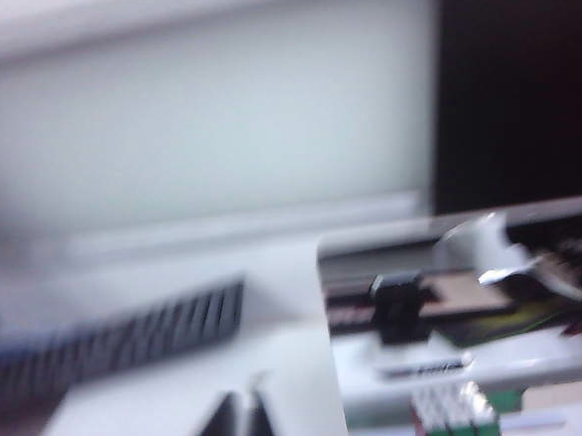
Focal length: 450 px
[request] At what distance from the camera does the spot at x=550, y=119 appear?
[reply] about 43 cm
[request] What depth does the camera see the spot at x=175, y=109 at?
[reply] about 58 cm
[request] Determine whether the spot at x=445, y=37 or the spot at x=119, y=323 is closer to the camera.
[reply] the spot at x=445, y=37
